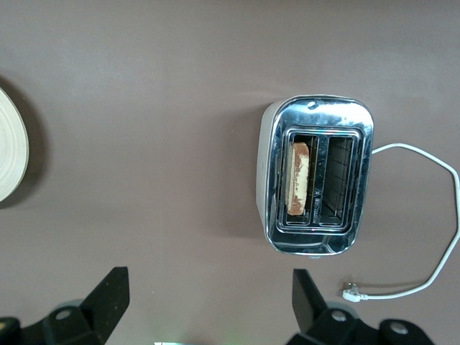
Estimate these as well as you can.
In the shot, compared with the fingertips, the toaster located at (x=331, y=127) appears higher.
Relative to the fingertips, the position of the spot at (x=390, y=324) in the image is lower.
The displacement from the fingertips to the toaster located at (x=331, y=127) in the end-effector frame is 15.6cm right, 9.8cm up and 24.5cm forward.
